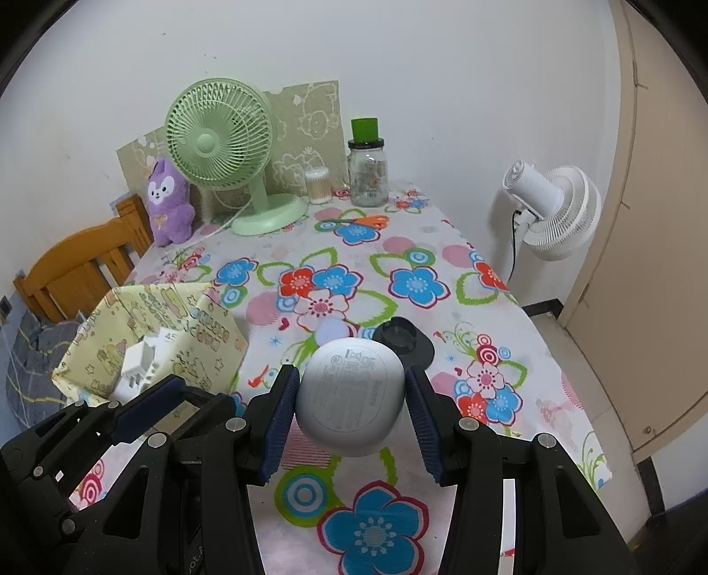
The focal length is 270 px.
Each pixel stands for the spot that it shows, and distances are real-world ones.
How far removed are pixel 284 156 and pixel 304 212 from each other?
0.166 meters

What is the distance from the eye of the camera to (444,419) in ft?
0.262

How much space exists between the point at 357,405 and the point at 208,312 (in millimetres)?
187

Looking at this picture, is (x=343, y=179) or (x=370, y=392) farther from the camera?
(x=343, y=179)

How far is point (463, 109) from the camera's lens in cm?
52.3

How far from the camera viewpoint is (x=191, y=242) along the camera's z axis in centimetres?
53.5

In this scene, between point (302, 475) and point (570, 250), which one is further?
point (570, 250)

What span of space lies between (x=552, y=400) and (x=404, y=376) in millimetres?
217

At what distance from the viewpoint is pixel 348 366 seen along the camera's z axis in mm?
112

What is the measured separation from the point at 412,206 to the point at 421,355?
1.229 feet

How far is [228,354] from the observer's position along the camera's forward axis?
257mm

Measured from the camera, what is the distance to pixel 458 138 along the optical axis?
1.904ft

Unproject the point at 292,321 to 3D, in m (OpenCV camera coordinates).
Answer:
(-0.072, 0.023, 0.326)

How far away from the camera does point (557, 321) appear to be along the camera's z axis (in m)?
1.131

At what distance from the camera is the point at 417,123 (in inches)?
21.64

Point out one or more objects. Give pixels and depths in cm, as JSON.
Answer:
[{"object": "box", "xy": [207, 336], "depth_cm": 22.4}, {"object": "white oval case", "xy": [351, 398], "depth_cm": 10.3}, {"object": "table", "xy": [442, 257], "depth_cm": 39.7}]

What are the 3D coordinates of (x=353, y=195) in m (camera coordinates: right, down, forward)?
(0.004, -0.222, 0.535)

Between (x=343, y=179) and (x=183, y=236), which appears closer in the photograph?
(x=183, y=236)
